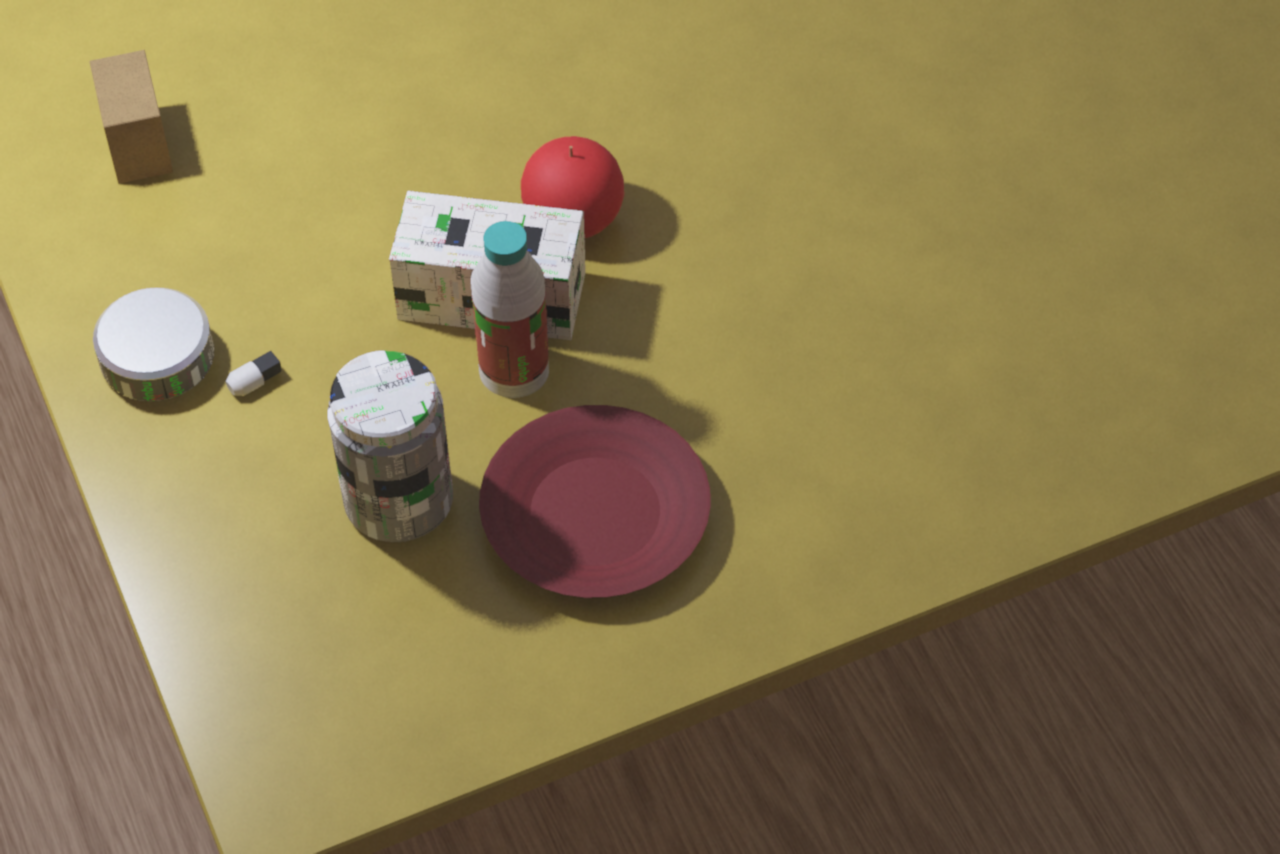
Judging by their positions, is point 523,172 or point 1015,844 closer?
point 523,172

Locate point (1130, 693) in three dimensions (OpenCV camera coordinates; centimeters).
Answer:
(48.2, 26.2, 252.1)

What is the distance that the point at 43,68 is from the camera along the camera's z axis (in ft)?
6.838

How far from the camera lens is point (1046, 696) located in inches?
99.17

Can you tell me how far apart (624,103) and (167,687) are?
61.9 cm

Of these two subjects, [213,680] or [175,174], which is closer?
[213,680]

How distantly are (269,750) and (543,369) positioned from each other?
35.4cm

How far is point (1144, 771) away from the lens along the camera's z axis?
2471mm

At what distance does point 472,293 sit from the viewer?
182.2 cm

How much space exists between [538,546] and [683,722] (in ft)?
0.540

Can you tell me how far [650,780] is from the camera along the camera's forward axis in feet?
8.095

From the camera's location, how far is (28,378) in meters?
2.748

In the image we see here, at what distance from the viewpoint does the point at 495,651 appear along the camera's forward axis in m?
1.766

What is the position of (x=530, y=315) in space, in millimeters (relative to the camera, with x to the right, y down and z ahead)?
(-78, -79, 1820)

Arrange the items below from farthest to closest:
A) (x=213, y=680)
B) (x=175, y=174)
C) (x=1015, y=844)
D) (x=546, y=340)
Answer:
(x=1015, y=844)
(x=175, y=174)
(x=546, y=340)
(x=213, y=680)

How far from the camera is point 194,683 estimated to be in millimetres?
1753

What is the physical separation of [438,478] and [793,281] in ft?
1.125
